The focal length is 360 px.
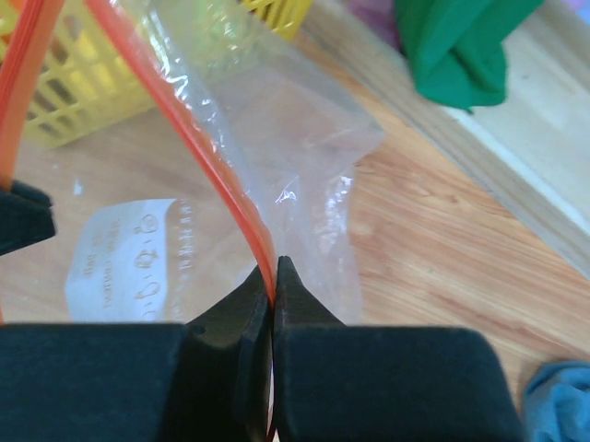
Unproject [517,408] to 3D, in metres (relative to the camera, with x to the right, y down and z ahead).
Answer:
(0.233, 0.197, 0.367)

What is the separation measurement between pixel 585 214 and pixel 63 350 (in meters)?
0.551

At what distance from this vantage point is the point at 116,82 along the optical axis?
26.9 centimetres

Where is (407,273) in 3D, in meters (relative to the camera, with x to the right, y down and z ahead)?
(0.119, 0.057, 0.373)

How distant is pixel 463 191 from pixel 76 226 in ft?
1.308

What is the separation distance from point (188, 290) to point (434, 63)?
0.297 meters

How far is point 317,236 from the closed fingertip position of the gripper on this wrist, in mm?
213

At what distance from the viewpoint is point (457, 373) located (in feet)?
0.101

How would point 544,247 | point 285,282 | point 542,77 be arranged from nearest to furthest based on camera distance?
1. point 285,282
2. point 544,247
3. point 542,77

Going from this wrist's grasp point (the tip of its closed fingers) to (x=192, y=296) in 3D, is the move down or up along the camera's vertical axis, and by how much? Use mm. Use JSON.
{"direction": "down", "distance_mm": 51}

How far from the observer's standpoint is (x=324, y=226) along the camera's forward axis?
0.364 m

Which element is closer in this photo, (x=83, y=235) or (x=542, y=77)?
(x=83, y=235)

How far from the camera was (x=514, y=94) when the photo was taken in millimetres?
445

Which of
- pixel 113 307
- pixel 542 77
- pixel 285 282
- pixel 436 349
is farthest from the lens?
pixel 542 77

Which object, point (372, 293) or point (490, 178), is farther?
point (490, 178)

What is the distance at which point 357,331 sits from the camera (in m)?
0.033

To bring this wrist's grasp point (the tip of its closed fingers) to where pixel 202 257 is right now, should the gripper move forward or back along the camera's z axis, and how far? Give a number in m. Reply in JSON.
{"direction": "forward", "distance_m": 0.184}

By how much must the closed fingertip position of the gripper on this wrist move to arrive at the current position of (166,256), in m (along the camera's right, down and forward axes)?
(-0.110, 0.015, 0.181)

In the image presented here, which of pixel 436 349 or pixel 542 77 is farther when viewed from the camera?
pixel 542 77

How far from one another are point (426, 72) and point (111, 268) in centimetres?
33.0

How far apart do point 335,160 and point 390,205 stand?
77mm

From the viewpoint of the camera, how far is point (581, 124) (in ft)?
1.506

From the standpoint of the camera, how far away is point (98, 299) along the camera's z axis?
0.312 m

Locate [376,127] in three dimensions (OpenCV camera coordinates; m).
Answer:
(0.094, -0.101, 0.398)

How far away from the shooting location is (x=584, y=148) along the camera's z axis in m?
0.452

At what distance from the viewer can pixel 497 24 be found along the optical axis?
1.208 feet

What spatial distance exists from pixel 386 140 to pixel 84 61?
0.966 ft
